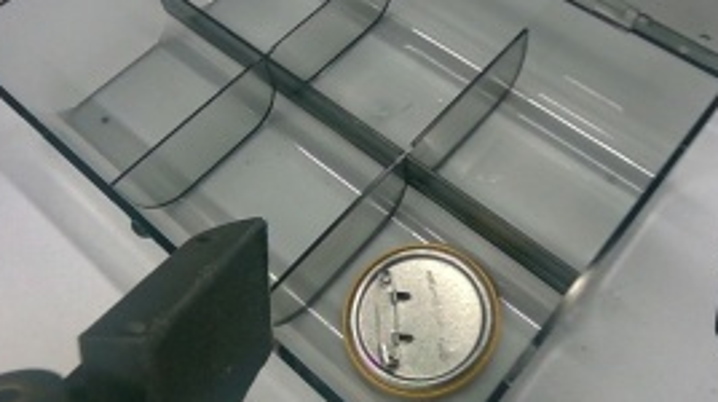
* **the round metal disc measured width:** 4.2 cm
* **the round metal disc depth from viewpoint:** 16.3 cm
